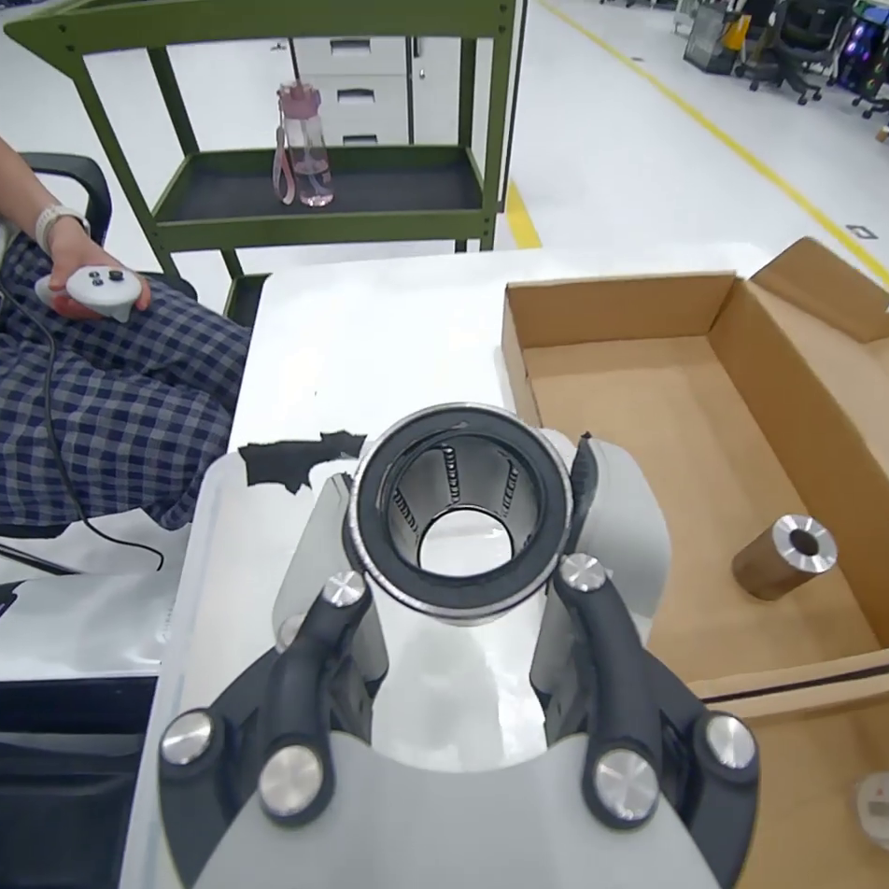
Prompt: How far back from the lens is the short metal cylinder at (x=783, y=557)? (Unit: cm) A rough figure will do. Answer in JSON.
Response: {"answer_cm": 25}

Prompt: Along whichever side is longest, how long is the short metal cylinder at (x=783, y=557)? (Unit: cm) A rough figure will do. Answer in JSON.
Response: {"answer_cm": 6}

